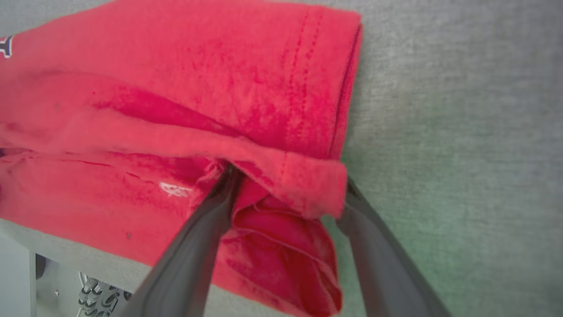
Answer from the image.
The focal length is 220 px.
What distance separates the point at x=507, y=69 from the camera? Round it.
0.07 m.
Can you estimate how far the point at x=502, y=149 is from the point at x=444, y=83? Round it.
0.03 m.
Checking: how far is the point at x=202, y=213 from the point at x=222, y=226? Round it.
0.01 m.
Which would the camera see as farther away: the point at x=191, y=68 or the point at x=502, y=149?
The point at x=191, y=68.
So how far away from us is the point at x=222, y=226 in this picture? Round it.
0.08 m.
